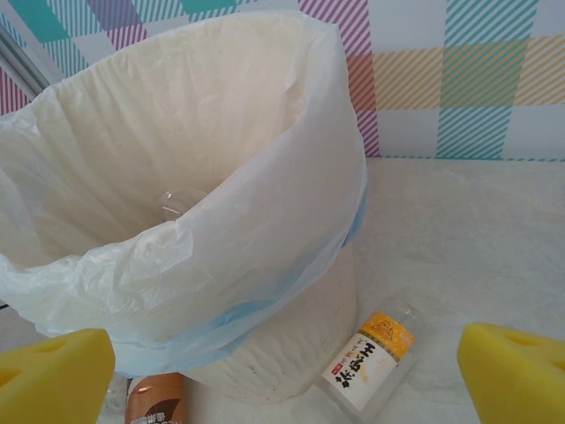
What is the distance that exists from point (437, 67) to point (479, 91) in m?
0.065

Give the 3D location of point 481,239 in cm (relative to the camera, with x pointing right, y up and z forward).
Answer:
(24.9, -3.3, 42.2)

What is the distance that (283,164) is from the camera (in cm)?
14.9

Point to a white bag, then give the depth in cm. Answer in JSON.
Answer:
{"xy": [265, 177], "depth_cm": 14.5}

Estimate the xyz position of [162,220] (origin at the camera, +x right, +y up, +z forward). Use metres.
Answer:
(-0.137, -0.009, 0.412)

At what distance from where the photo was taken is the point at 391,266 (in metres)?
0.432

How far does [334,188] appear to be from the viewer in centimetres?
17.9

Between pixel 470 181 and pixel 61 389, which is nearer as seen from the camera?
pixel 61 389

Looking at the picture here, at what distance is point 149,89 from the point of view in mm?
342

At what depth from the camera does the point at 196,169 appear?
0.408 m

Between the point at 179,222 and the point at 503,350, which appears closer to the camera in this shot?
the point at 503,350

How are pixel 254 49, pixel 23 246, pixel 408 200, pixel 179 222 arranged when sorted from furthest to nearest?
pixel 408 200
pixel 254 49
pixel 23 246
pixel 179 222

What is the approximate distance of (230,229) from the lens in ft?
0.463

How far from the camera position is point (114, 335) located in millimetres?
161

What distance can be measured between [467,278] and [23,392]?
1.401ft

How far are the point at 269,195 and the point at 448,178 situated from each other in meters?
0.432

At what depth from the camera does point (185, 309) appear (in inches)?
5.88

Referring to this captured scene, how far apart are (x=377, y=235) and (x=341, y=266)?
211 mm
